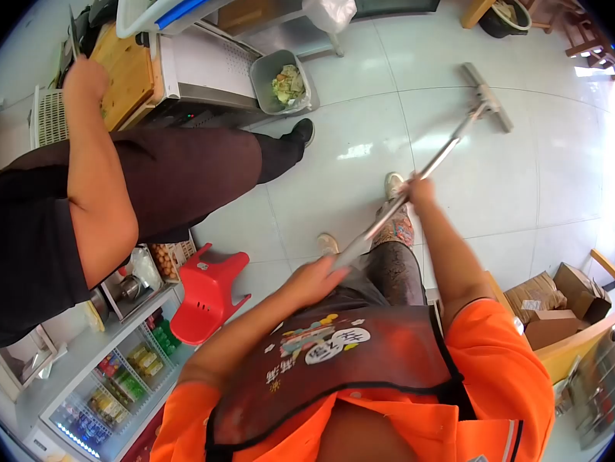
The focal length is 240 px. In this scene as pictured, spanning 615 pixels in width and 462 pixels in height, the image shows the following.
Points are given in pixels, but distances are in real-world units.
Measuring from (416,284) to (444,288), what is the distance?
221 millimetres

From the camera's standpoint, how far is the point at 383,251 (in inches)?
25.44

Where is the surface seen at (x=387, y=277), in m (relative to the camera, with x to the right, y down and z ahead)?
(0.204, 0.118, 0.569)

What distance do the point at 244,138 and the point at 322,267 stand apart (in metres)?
0.432

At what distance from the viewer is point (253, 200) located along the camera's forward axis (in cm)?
134.9

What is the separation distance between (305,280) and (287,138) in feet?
2.505

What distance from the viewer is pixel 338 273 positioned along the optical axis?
441mm

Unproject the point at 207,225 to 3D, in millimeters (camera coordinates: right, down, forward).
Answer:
(-664, -38, 1471)

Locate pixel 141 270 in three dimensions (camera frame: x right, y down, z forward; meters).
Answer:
(-1.065, 0.239, 1.223)

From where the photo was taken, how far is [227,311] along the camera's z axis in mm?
1316

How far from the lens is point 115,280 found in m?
1.097

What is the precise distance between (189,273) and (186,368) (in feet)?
3.588

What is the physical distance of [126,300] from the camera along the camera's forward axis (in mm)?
1165

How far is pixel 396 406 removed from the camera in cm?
13.6

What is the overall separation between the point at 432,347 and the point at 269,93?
1032 millimetres

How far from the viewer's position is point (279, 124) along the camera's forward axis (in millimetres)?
1131

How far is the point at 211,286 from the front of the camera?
126.6 centimetres
